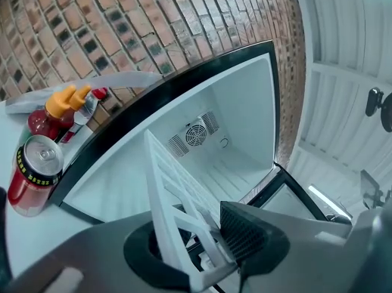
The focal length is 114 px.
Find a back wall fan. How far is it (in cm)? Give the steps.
Pixel: (196, 133)
Opposite edges: (185, 135), (207, 135)
Size in pixels = 207 - 185 = 22 px
True size: about 8.0 cm
Depth = focal length * true size / size in pixels = 114 * 8.0 / 22 = 41.5 cm
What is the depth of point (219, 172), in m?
0.470
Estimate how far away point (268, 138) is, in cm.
30.6
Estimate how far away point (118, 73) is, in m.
0.292
